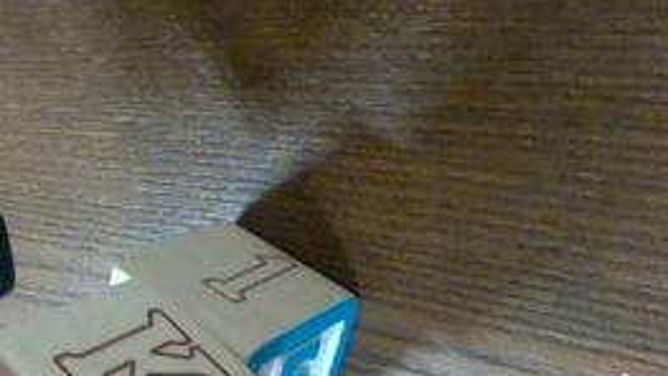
Query: Give the depth of point (387, 82) relative to the camera. Give it in cm. Number only.
Result: 13.2
Query: Does point (623, 242) sit beyond the 20 centimetres mark from the camera?
Result: no
Query: Compare the depth of point (13, 199) and point (392, 143); which is closer to the camera?
Result: point (392, 143)
Query: Which one is farther, camera-wise: point (483, 8) or point (229, 11)?
Result: point (229, 11)
Query: Is distance camera to point (90, 41) smaller than 30 centimetres?
Result: yes
